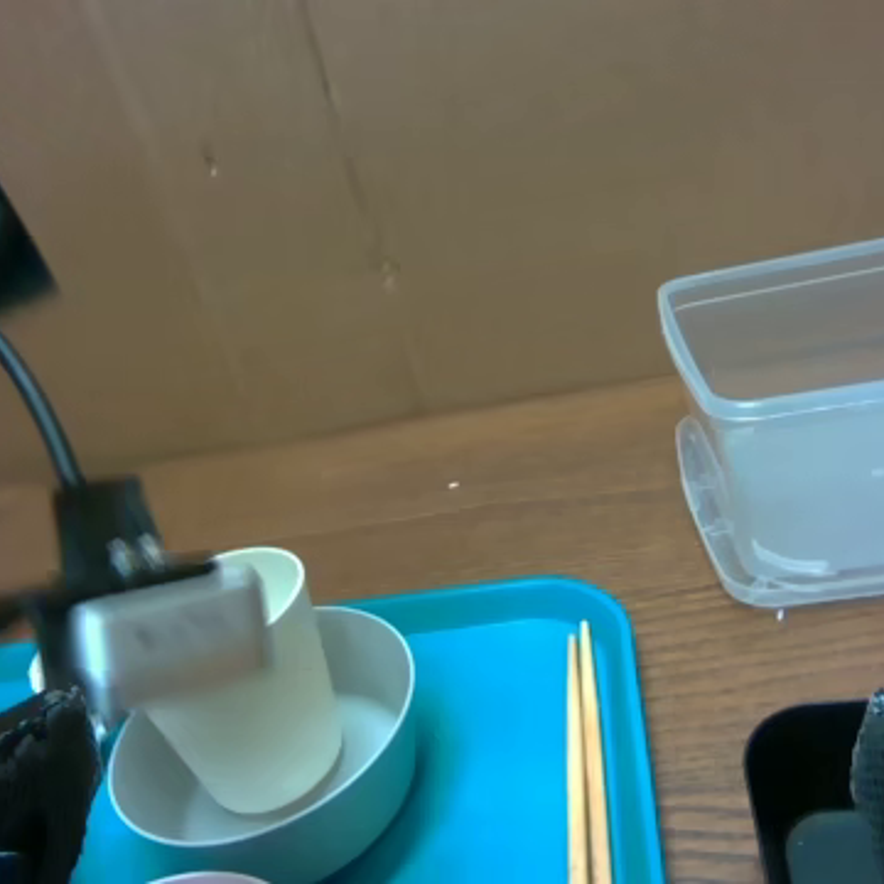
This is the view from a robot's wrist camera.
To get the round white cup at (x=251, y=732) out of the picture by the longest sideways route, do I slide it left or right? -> right
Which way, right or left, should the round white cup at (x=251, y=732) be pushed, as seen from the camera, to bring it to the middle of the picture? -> right
